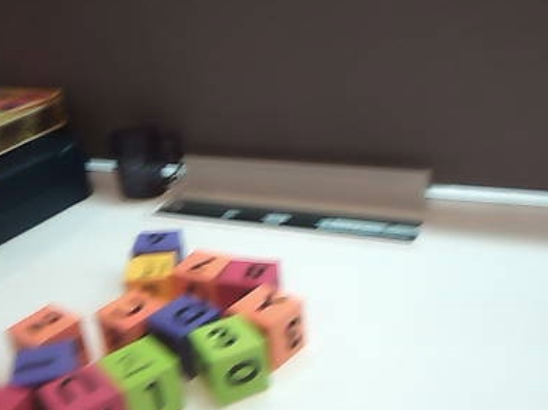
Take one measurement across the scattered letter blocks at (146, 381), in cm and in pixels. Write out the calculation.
Actual size ≈ 5.1 cm
Opposite edges: (123, 393), (179, 365)
Size in pixels = √((179 - 123)² + (393 - 365)²) = 63 px
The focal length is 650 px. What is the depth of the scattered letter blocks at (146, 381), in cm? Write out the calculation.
Depth = focal length × actual size / size in pixels = 650 × 5.1 / 63 = 52.6 cm
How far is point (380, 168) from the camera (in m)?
0.864
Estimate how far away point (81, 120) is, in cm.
107.3
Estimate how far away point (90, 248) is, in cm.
85.2
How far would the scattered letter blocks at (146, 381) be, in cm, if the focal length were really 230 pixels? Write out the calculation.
Depth = focal length × actual size / size in pixels = 230 × 5.1 / 63 = 18.6 cm
